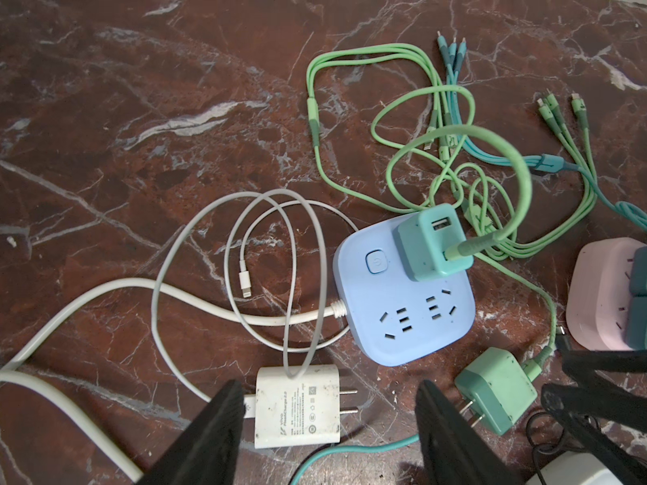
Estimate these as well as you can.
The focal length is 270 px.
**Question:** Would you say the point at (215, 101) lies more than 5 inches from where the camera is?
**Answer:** yes

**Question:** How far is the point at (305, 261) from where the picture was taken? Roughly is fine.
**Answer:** 0.23 metres

